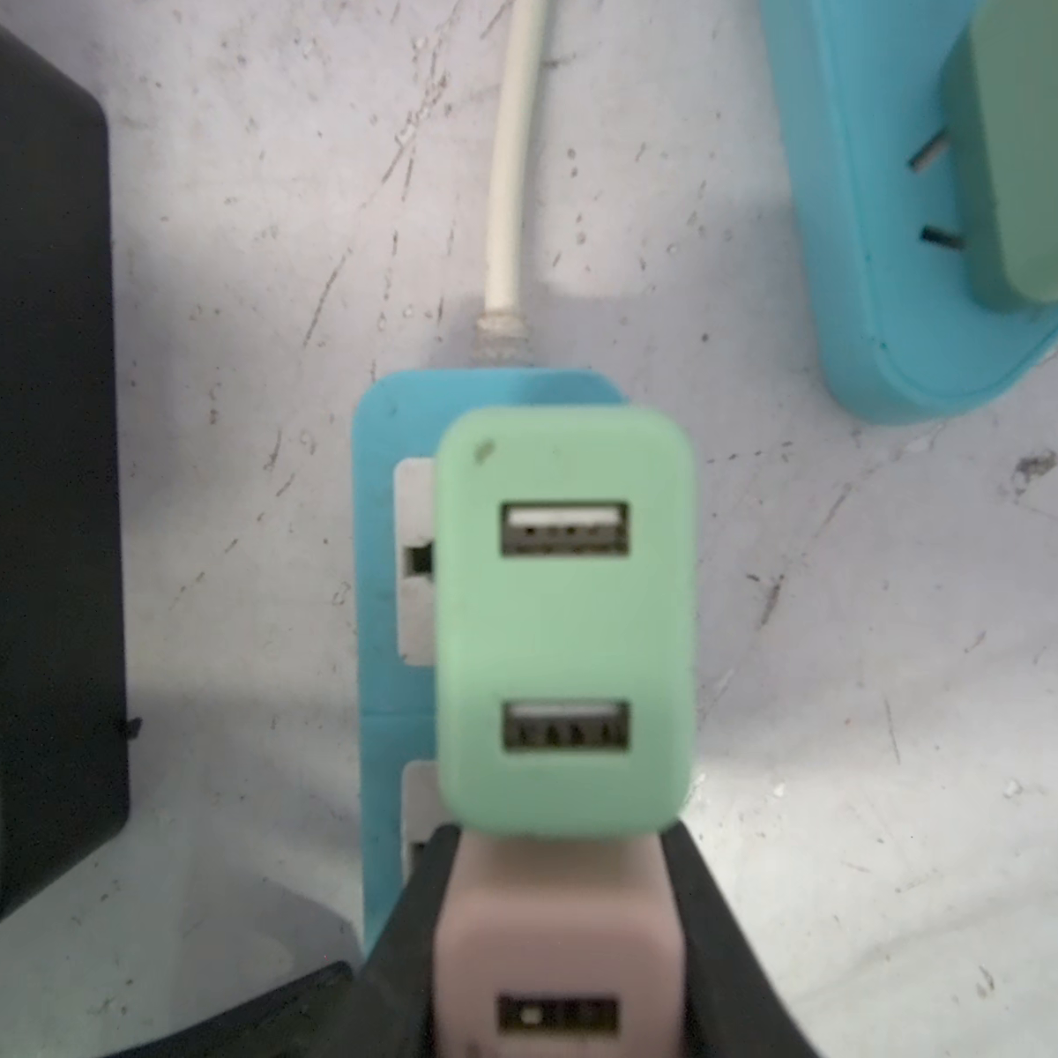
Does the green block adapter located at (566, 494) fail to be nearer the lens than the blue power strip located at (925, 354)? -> No
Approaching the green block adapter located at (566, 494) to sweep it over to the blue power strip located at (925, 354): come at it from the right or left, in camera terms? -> Left
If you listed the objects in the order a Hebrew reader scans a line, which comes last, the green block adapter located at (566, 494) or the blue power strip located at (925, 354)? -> The green block adapter
